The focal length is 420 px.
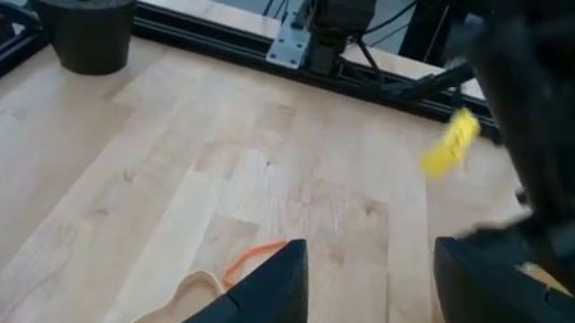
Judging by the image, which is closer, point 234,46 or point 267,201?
point 267,201

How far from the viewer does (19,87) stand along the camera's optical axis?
524 mm

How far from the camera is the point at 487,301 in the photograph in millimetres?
72

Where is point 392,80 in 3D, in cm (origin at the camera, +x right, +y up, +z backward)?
(16.9, 13.0, -65.8)

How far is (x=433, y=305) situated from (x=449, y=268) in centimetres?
34.4

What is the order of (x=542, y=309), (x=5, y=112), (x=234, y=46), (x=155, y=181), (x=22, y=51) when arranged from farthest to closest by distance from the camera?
1. (x=234, y=46)
2. (x=22, y=51)
3. (x=5, y=112)
4. (x=155, y=181)
5. (x=542, y=309)

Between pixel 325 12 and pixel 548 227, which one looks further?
pixel 325 12

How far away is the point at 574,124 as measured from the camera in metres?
0.20

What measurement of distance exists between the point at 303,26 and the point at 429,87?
0.787 ft

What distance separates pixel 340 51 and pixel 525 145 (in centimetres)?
44.1

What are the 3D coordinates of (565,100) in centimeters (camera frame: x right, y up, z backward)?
(14.4, 3.2, -20.2)

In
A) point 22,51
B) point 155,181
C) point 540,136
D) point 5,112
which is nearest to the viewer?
point 540,136

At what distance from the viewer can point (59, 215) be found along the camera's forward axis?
0.41 metres

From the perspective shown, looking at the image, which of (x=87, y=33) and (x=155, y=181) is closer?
(x=155, y=181)

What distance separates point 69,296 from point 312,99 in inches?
15.63

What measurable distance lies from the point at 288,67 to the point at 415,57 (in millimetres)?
618

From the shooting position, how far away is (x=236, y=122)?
21.58 inches

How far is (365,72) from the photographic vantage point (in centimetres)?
65.8

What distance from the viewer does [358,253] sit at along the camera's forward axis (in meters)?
0.43

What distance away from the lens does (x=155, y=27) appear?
2.128 feet

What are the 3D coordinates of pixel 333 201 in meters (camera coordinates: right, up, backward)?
(0.053, -0.047, -0.475)

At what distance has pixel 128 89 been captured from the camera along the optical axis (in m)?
0.56
